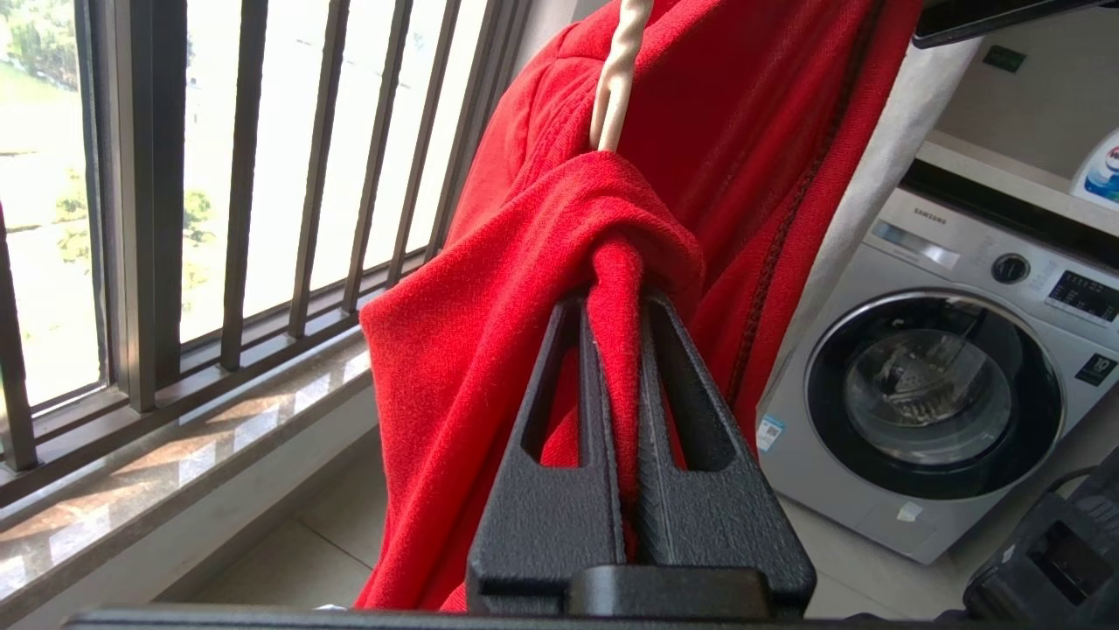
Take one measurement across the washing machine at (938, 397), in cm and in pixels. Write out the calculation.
True size: about 81.6 cm
Opposite edges: (868, 537), (1020, 235)
Size in the image = sqrt((1020 - 868)^2 + (537 - 235)^2) = 338 px
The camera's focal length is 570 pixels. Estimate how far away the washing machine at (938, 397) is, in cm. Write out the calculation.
Distance from the camera = focal length * true size / size in the image = 570 * 81.6 / 338 = 137.6 cm
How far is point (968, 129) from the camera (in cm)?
124.9
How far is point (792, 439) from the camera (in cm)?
143.9
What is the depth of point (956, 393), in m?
1.43
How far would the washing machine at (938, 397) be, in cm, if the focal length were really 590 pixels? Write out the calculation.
Distance from the camera = focal length * true size / size in the image = 590 * 81.6 / 338 = 142.4 cm
